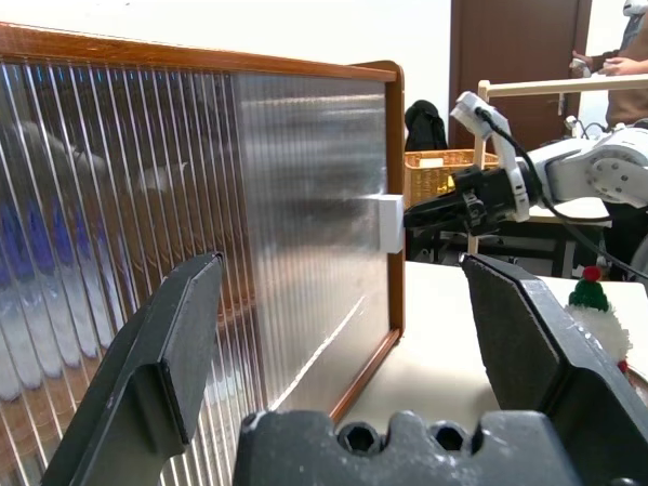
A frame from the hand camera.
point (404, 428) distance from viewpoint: 2.5 inches
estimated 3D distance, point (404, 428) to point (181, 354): 1.5 inches
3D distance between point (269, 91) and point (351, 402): 11.7 inches
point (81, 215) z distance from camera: 6.5 inches
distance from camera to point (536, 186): 16.0 inches
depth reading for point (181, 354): 2.9 inches
